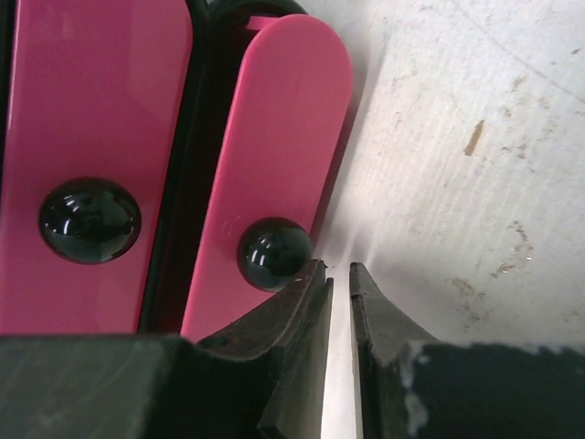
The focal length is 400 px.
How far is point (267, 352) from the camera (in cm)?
6.6
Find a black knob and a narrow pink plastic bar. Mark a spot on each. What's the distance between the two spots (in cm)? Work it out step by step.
Black knob: at (90, 212), depth ~ 13.1 cm
Narrow pink plastic bar: at (101, 50), depth ~ 12.9 cm
Difference in the image plane ~ 5.4 cm
Depth difference = 13.1 - 12.9 = 0.2 cm
Distance = sqrt(difference in the image plane**2 + depth difference**2) = sqrt(5.4**2 + 0.2**2) = 5.4 cm
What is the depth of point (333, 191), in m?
0.189
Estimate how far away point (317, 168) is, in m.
0.171
